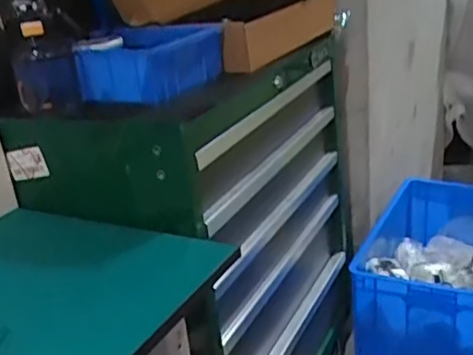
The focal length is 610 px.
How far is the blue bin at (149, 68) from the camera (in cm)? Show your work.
Opposite edges: (76, 68), (222, 61)
Physical size ≈ 24.5 cm
Size in pixels = sqrt((222 - 76)^2 + (68 - 61)^2) = 146 px
Depth = focal length * physical size / size in pixels = 610 * 24.5 / 146 = 102.4 cm
